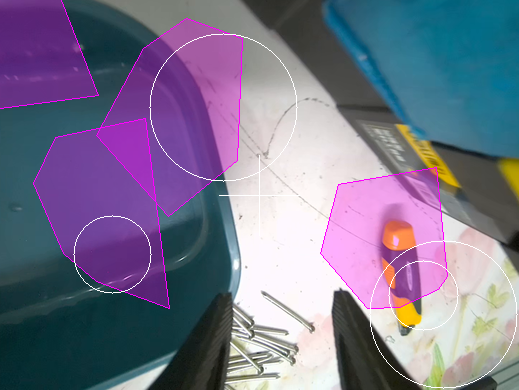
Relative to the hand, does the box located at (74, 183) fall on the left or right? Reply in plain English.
The side of the gripper that the box located at (74, 183) is on is the left.
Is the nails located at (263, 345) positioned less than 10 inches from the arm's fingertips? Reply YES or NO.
YES
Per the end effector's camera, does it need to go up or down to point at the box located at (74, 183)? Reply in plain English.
From the wrist cam's viewpoint, getting the tool on the box located at (74, 183) means going up.
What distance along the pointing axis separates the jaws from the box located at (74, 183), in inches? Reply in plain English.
Looking down the gripper's axis, the fingertips are behind the box located at (74, 183) by 2.7 inches.
